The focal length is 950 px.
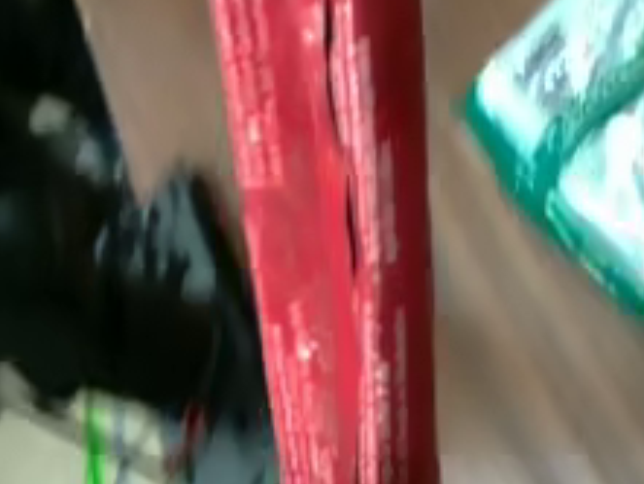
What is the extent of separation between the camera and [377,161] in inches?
3.07

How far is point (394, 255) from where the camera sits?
0.260 ft

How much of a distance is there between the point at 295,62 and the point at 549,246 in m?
0.294

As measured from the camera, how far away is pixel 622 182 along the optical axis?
13.50 inches

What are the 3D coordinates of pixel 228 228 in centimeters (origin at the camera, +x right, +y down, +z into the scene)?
(-5.2, -0.8, 55.0)

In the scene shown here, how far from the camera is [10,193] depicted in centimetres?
39.5

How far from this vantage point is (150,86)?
69.0 cm

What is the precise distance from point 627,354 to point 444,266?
10.3 centimetres

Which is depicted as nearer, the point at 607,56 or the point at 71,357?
the point at 607,56

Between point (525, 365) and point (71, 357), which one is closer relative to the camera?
point (525, 365)

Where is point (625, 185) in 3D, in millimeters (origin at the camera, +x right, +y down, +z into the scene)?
(112, -21, 341)

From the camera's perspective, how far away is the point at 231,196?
560 millimetres

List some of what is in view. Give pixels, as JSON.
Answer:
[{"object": "packet", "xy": [316, 147]}]

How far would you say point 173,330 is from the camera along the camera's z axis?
1.371 ft

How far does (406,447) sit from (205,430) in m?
0.381

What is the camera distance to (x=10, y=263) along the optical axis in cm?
36.6

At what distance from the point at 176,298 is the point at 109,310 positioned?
42mm

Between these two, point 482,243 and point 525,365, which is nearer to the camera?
point 525,365
